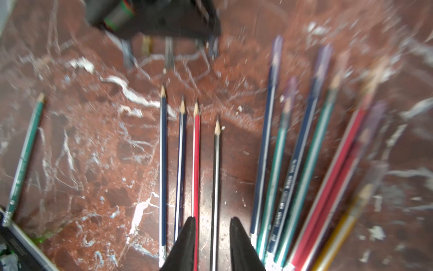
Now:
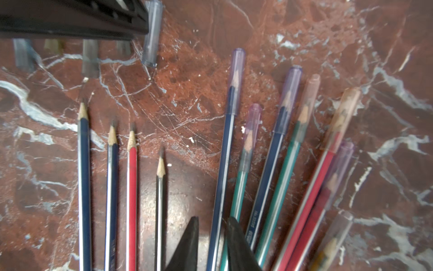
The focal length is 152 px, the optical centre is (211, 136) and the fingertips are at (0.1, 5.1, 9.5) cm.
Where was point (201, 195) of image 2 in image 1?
[248, 150]
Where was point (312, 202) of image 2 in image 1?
[345, 154]
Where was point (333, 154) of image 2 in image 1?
[364, 111]
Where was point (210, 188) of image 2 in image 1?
[255, 144]
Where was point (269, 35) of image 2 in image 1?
[303, 24]
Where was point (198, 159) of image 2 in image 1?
[245, 122]
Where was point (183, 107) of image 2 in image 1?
[234, 85]
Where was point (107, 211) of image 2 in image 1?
[179, 160]
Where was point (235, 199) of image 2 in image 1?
[276, 152]
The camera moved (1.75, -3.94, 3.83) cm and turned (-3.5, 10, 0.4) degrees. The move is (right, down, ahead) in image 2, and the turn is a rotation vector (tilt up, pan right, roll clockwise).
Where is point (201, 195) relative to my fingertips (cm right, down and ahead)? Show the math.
Match in image 1: (248, 150)
Lens distortion: small
Corrected for the turn = (248, 150) rotated by (3.5, -10, -0.4) degrees = (221, 140)
Shift in y = 140 - 195 = -55 px
Pixels from centre = 140 - 136 = 4 px
Depth = (focal length * move down - pixels from centre * move ahead) / shift = (152 * (-3.94) - 4 * 3.83) / (-55) = (-598.88 - 15.32) / (-55) = -614.2 / (-55) = 11.2 cm
Right of the camera ~ -0.7 cm
Down from the camera ~ 4.1 cm
Offset = (right, down, depth) - fingertips = (-0.7, 4.1, 11.2) - (0.1, 5.1, 9.5) = (-0.8, -1.0, 1.7) cm
Between the fingers? no
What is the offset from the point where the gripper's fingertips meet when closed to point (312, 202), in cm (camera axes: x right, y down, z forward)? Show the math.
Match in image 1: (345, 154)
Lens distortion: small
Corrected for the turn = (345, 154) rotated by (3.5, -10, -0.4) degrees = (303, 142)
Shift in y = 142 - 202 = -60 px
Pixels from centre = 142 - 136 = 6 px
Depth = (focal length * move down - pixels from centre * move ahead) / shift = (152 * (-3.94) - 6 * 3.83) / (-60) = (-598.88 - 22.98) / (-60) = -621.86 / (-60) = 10.4 cm
Right of the camera ~ 6.9 cm
Down from the camera ~ 4.2 cm
Offset = (right, down, depth) - fingertips = (6.9, 4.2, 10.4) - (0.1, 5.1, 9.5) = (6.8, -0.9, 0.9) cm
Between the fingers? no
